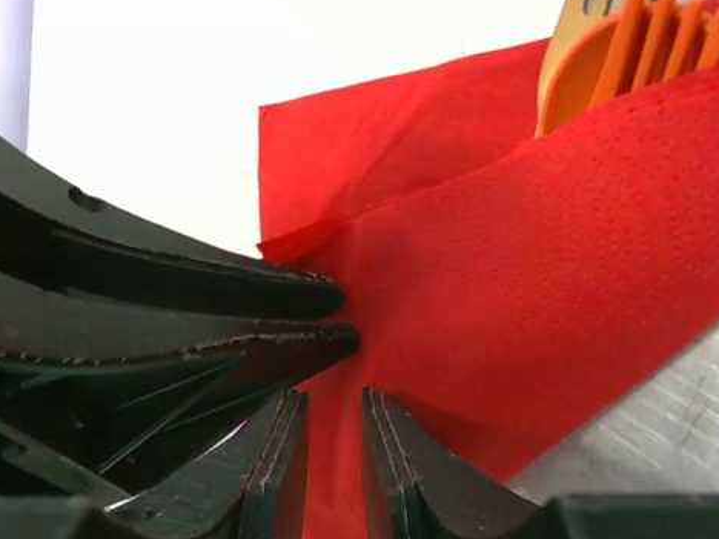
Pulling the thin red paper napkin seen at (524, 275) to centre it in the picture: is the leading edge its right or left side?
left

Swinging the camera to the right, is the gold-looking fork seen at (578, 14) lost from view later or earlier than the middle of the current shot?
later

